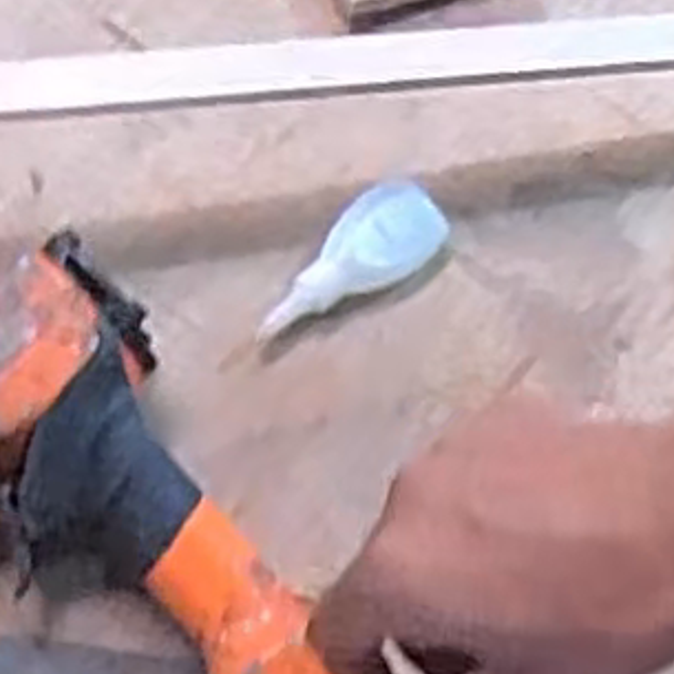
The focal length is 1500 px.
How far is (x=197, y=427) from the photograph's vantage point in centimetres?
56.1

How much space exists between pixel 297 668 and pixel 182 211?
0.199 metres

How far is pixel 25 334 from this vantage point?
20.00 inches

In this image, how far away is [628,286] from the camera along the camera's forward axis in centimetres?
60.1

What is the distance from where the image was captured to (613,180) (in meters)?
0.621

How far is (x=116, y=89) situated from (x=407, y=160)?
13.4cm

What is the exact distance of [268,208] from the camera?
60.1cm

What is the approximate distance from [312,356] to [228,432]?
4.4 centimetres

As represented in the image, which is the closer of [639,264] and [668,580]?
[668,580]

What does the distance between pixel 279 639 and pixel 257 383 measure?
109mm

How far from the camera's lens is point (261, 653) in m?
0.496

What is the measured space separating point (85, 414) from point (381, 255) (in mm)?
134

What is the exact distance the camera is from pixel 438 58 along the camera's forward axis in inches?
21.64

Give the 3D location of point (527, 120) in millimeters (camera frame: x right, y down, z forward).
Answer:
(77, -88, 614)

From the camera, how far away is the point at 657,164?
62.4 centimetres

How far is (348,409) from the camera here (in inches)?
22.55

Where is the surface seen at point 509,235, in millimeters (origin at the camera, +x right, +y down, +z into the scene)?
(68, -40, 600)

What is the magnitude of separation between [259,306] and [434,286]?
0.226 feet

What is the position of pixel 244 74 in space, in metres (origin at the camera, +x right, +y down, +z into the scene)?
(-0.033, -0.095, 0.537)
